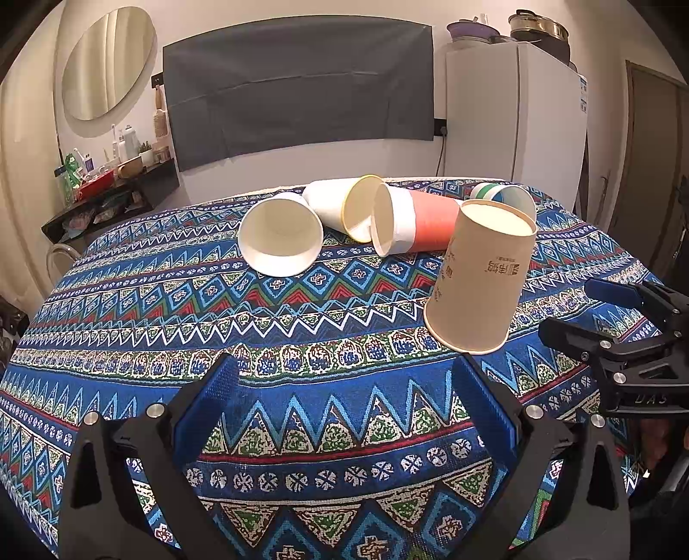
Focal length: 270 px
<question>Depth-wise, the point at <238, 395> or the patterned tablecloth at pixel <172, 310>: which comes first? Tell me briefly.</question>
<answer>The point at <238, 395> is the nearer one.</answer>
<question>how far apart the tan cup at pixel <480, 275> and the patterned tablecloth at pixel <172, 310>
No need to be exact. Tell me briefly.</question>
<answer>My estimate is 10 inches.</answer>
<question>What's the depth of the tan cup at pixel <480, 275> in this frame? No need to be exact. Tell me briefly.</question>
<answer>5 inches or so.</answer>
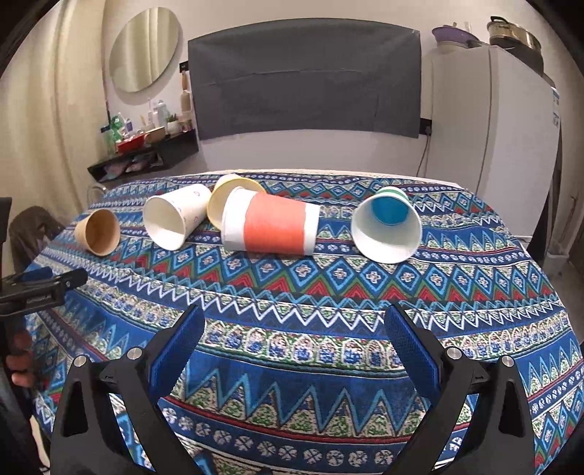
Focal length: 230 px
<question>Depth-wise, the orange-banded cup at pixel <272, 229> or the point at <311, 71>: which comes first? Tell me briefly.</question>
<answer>The orange-banded cup at pixel <272, 229> is the nearer one.</answer>
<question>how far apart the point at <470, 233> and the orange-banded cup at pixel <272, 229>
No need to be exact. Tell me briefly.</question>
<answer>My estimate is 11 inches.</answer>
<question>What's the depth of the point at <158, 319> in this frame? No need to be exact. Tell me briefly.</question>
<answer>7 inches or so.</answer>
